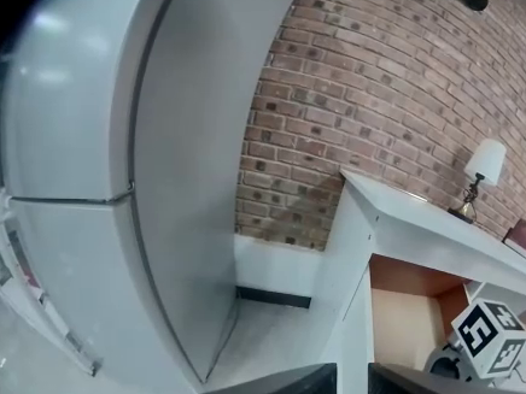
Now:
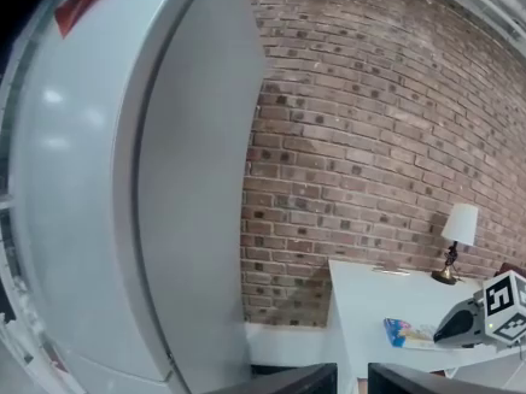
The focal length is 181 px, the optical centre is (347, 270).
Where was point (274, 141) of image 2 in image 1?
[303, 37]
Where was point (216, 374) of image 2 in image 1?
[189, 263]
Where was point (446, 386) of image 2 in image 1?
on the gripper
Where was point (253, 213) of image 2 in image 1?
[266, 105]
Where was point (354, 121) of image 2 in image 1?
[391, 35]
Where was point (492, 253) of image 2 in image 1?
[508, 212]
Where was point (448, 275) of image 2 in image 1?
[465, 212]
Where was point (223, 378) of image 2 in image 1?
[198, 276]
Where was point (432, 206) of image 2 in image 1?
[459, 139]
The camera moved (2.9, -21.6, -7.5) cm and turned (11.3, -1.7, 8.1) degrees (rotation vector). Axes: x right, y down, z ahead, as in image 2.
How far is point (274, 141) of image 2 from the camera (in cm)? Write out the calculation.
Same point in image 1: (303, 37)
Lens distortion: too large to triangulate
Estimated depth: about 59.0 cm
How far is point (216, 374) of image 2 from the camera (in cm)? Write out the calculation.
Same point in image 1: (189, 263)
Lens distortion: too large to triangulate
Estimated depth: about 45.3 cm
